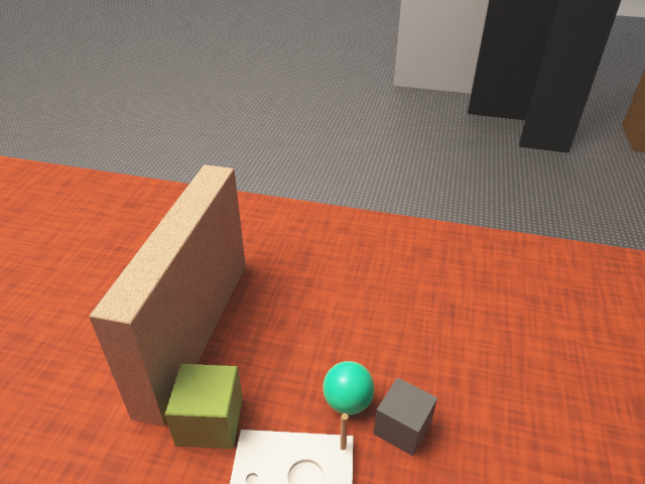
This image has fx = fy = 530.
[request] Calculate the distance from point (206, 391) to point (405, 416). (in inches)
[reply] roughly 6.4 inches
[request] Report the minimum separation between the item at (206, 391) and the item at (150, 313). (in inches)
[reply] roughly 0.3 inches
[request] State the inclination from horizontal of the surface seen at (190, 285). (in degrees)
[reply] roughly 90°
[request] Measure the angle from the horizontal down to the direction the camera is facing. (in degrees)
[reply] roughly 40°
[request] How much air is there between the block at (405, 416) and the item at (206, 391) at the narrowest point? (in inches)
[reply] roughly 4.6 inches
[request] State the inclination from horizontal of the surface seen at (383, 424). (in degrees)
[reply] roughly 90°
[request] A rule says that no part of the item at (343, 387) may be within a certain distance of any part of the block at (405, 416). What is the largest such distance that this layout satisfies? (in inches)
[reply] roughly 0.5 inches
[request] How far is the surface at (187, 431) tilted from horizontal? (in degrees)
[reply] roughly 90°
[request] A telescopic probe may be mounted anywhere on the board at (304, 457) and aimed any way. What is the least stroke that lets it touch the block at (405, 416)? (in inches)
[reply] roughly 0.7 inches
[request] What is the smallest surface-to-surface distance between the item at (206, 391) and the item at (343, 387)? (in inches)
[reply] roughly 2.8 inches
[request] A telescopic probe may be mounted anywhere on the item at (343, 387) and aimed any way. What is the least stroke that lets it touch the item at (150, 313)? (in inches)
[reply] roughly 5.0 inches
